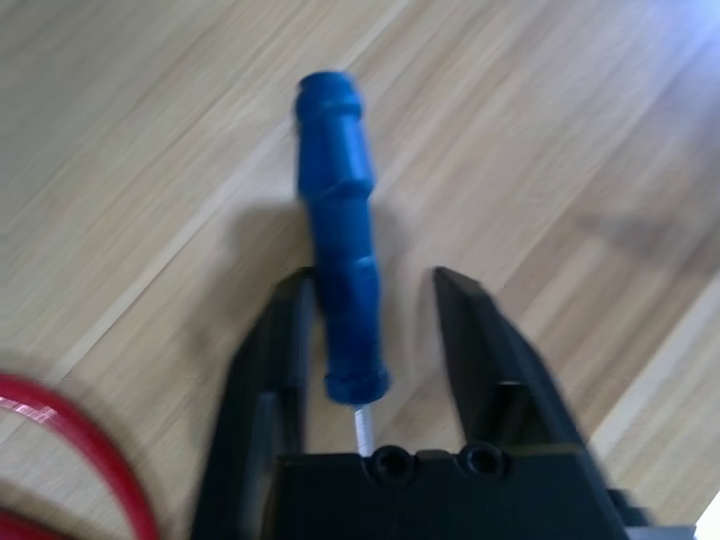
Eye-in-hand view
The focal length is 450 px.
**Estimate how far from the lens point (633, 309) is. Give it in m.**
0.145 m

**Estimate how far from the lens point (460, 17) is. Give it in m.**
0.134 m

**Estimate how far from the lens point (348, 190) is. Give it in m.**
0.114 m

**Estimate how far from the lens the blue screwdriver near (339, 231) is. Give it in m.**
0.116 m

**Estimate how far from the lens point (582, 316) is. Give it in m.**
0.143 m

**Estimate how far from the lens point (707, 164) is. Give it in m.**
0.146 m

